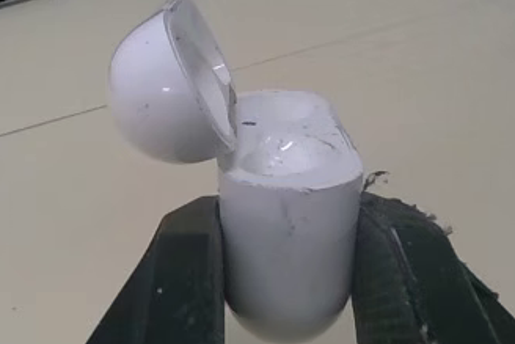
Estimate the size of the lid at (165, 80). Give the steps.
Physical size ≈ 2.0 cm
Endpoints: (141, 26), (201, 161)
Size in pixels = √((201 - 141)² + (161 - 26)²) = 148 px
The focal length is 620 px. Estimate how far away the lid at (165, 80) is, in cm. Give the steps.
Depth = focal length · physical size / size in pixels = 620 · 2.0 / 148 = 8.4 cm
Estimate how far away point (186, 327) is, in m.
0.065
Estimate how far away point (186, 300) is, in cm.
6.8
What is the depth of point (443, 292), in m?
0.068
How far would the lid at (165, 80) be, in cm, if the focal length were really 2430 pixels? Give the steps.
Depth = focal length · physical size / size in pixels = 2430 · 2.0 / 148 = 32.8 cm
